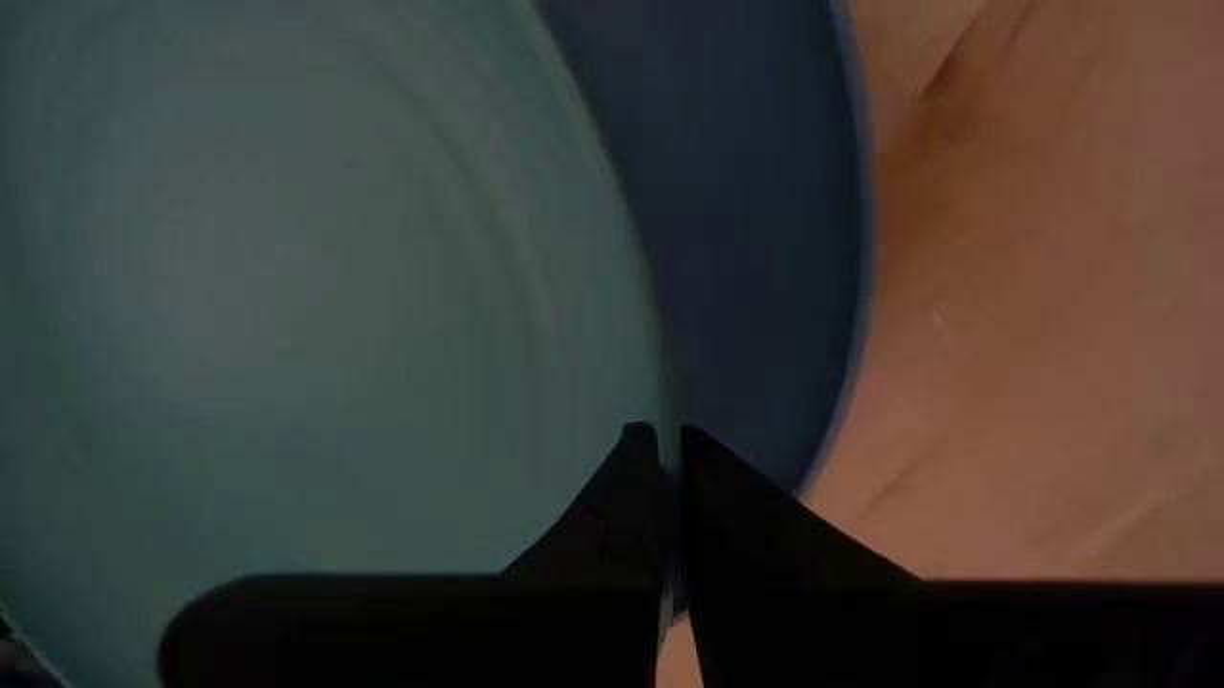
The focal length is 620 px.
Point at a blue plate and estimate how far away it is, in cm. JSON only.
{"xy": [765, 251], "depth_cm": 13.5}
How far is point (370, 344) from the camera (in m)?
0.157
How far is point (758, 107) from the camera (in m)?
0.124
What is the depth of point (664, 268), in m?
0.142
